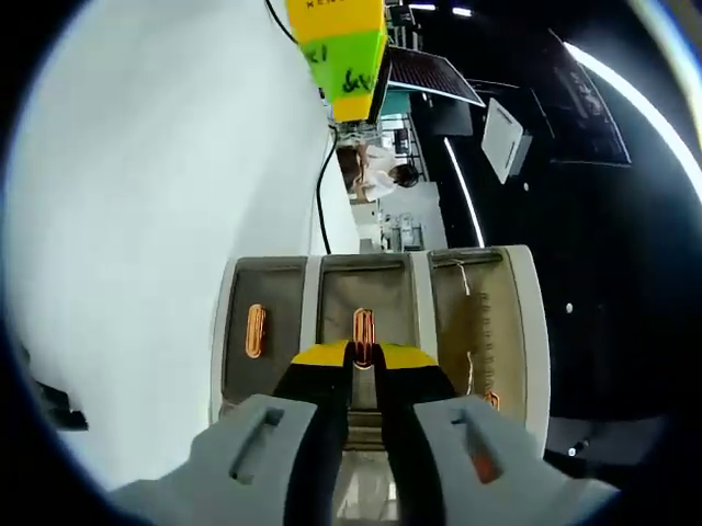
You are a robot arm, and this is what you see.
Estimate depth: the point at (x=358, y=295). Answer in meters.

Maybe 0.141 meters.

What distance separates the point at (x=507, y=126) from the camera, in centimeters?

Around 235.7 centimeters.

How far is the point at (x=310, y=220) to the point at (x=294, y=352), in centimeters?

My estimate is 27.3 centimeters.

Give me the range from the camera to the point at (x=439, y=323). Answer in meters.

About 0.125 meters.

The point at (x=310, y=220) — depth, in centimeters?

37.5 centimeters from the camera.

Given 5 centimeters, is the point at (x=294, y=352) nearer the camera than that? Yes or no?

No.

